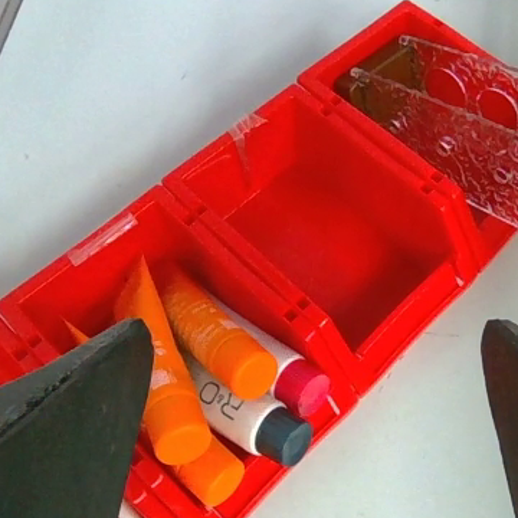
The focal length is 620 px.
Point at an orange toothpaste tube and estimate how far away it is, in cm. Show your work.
Position in the image: (238, 361)
Endpoints: (193, 354), (228, 316)
Apparent span = sqrt((228 - 193)^2 + (354 - 316)^2) = 52 px
Physical span ≈ 2.9 cm
Distance from the camera = focal length * physical span / apparent span = 620 * 2.9 / 52 = 34.6 cm
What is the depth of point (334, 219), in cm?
46.8
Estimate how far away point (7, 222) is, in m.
0.463
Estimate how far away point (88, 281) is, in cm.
37.8
